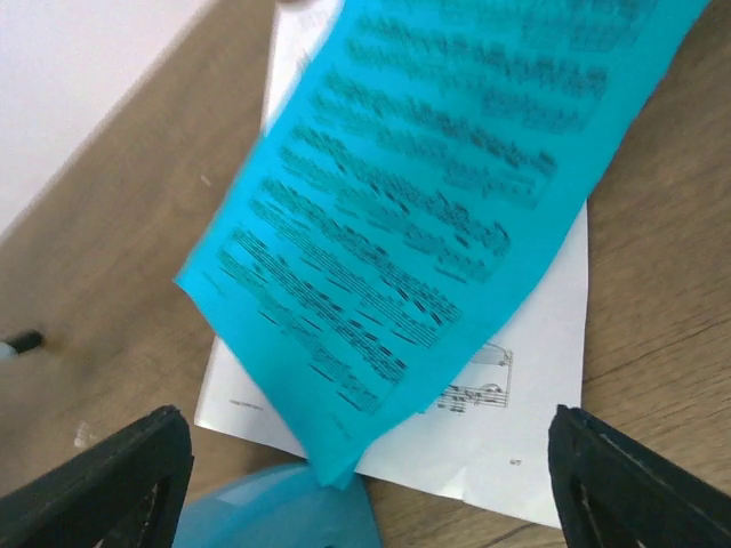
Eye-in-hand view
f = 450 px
camera to the spot at (314, 51) distance pls
Tell me briefly.
Answer: Roughly 11.7in.
camera to the spot at (175, 469) distance pls
Tell me briefly.
Answer: Roughly 3.6in.
camera to the spot at (687, 232) distance pls
Tell me briefly.
Answer: Roughly 6.7in.
camera to the spot at (533, 273) distance pls
Tell me briefly.
Answer: Roughly 7.7in.
camera to the spot at (61, 211) distance pls
Tell me briefly.
Answer: Roughly 17.6in.
camera to the spot at (170, 154) distance pls
Tell me briefly.
Answer: Roughly 14.4in.
the depth at the spot at (40, 48)? Tell me briefly.
Answer: Looks like 14.6in.
How far is the spot at (61, 211) from the spot at (175, 469)? Tell me briefly.
Answer: Close to 18.0in.
